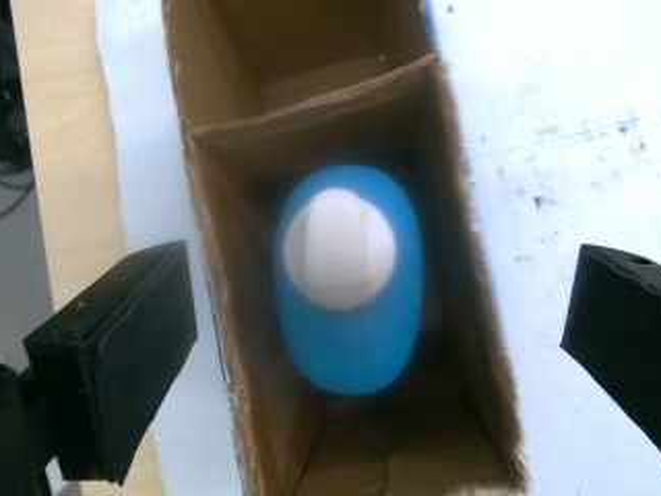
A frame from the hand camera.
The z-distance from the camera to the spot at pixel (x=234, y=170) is 20.4 cm.
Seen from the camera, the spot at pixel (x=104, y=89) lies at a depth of 37.5 cm.
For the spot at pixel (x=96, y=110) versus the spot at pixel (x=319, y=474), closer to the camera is the spot at pixel (x=319, y=474).
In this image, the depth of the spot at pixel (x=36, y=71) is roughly 39.0 cm.
